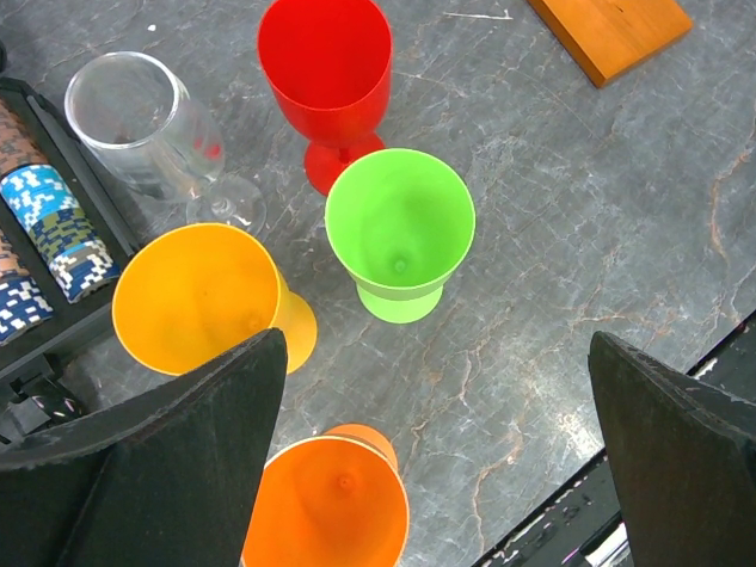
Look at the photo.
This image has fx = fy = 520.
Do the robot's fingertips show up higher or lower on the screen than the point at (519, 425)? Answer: Higher
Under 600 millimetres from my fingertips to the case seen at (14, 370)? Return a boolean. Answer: True
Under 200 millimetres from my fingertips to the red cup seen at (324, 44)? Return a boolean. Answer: False
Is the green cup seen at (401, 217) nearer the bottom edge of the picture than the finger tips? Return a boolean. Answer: False
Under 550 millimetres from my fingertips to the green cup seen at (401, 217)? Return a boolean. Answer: True
